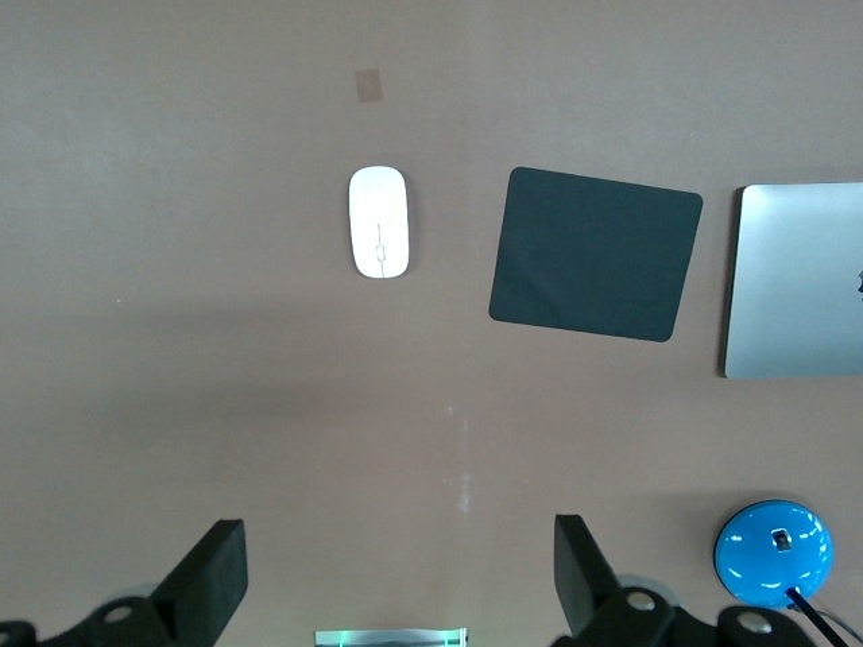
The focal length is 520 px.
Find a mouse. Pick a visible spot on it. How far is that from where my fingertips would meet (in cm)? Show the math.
Where the fingertips would meet: at (402, 526), depth: about 16.4 cm
Mouse: at (379, 192), depth: about 53.2 cm
Forward = object depth - fingertip depth = 53.2 - 16.4 = 36.8 cm
Right of the fingertips: about -4.7 cm
Down from the fingertips: about -20.2 cm
Distance = sqrt(forward^2 + right^2 + down^2) = sqrt(36.8^2 + (-4.7)^2 + (-20.2)^2) = 42.2 cm
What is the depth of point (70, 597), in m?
0.64
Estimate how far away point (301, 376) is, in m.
0.58
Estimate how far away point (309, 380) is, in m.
0.58
